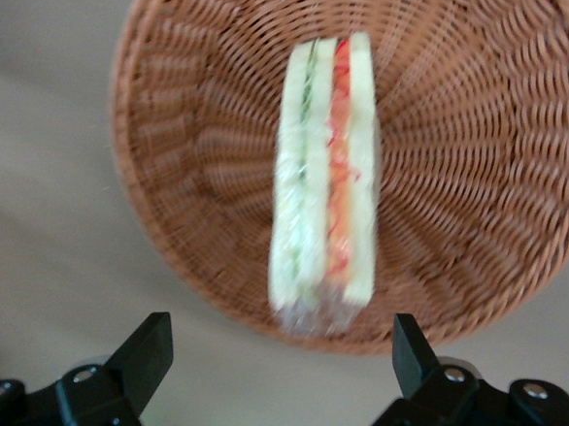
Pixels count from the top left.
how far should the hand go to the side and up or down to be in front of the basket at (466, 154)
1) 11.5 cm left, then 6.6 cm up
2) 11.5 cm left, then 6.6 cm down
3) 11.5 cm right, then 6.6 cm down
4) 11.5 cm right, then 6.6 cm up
4) 11.5 cm right, then 6.6 cm up
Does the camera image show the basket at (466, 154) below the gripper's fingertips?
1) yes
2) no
2) no
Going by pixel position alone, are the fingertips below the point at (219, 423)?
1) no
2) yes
1) no
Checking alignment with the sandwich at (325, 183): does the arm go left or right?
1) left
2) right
2) right
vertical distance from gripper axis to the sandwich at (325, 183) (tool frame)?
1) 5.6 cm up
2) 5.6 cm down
1) 5.6 cm up
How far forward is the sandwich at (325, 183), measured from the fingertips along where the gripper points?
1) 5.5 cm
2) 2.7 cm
2) 2.7 cm
